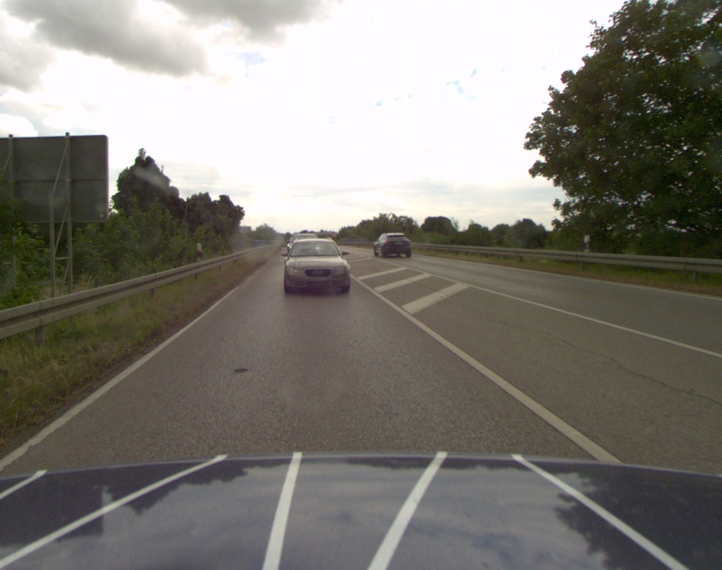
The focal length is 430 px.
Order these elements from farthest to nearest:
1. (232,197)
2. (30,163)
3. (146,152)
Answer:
(232,197) > (146,152) > (30,163)

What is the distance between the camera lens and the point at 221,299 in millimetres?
10799

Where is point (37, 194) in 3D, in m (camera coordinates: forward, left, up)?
(6.54, 5.56, 1.52)

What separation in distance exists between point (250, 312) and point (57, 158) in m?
4.74

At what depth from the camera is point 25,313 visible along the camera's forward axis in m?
5.73

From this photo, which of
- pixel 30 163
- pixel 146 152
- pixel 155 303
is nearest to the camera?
pixel 30 163

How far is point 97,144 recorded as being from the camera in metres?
6.55

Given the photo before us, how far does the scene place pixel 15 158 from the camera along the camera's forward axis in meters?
6.58

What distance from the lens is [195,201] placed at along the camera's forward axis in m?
46.7

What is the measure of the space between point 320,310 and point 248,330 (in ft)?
7.17

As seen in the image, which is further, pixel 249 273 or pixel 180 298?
pixel 249 273

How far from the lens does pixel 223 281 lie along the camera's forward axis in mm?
13424

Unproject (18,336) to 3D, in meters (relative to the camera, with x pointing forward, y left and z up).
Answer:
(4.43, 3.86, -0.62)

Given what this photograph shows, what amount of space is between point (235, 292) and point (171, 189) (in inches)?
706

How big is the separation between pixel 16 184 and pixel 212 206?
140ft

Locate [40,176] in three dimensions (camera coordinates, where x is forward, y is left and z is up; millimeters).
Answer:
(6514, 5494, 1827)

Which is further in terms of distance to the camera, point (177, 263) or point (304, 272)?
point (177, 263)

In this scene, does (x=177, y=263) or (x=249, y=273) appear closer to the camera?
(x=177, y=263)

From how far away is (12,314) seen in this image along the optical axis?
5302 millimetres

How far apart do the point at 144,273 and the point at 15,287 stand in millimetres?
9273

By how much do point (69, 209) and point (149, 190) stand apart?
2039 centimetres

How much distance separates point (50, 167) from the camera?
6.51 m

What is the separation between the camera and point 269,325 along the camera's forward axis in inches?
309
